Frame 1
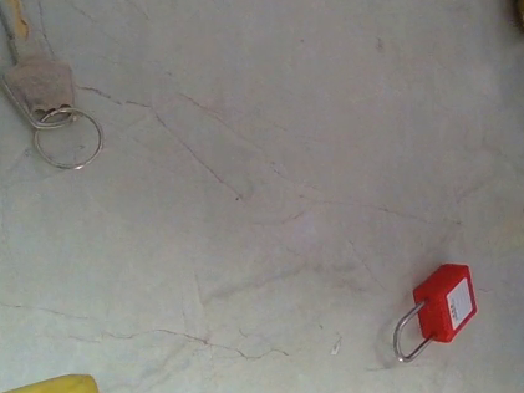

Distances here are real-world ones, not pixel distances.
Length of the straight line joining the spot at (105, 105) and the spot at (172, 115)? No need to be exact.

3 cm

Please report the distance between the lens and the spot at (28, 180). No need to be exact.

17 cm

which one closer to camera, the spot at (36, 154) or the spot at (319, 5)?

The spot at (36, 154)

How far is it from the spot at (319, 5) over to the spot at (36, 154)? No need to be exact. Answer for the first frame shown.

17 cm

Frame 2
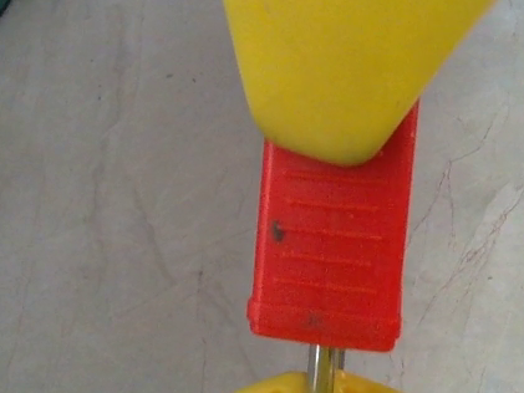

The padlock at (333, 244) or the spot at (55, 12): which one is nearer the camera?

The padlock at (333, 244)

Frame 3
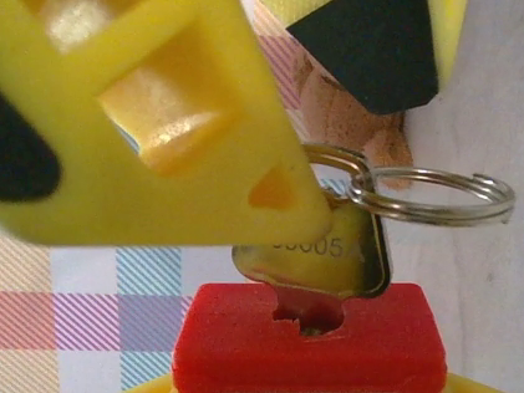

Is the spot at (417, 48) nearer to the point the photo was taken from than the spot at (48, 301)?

Yes

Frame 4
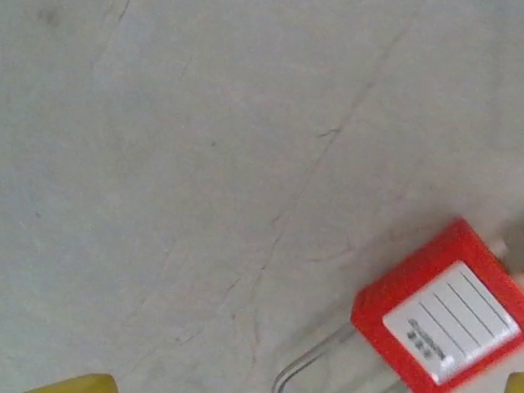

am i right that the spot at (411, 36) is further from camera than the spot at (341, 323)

No

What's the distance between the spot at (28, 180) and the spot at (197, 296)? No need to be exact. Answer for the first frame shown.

8 cm

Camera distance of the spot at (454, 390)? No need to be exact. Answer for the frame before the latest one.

8 cm

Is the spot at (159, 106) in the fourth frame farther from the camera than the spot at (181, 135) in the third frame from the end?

No

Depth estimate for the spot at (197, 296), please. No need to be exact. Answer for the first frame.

21 cm

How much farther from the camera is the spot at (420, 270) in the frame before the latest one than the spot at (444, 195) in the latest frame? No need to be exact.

27 cm

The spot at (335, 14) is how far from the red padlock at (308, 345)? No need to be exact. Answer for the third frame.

5 cm

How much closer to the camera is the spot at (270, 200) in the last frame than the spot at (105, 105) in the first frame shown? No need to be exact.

3 cm

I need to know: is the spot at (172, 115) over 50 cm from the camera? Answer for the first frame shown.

No

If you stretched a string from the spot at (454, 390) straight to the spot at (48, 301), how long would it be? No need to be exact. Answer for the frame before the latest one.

70 cm

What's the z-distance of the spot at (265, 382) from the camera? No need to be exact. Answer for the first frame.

24 cm

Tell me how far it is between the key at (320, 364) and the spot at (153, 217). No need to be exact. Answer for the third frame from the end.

23 cm

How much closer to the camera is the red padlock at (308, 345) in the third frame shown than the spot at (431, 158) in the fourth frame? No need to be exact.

8 cm

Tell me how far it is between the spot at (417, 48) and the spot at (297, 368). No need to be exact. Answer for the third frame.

5 cm

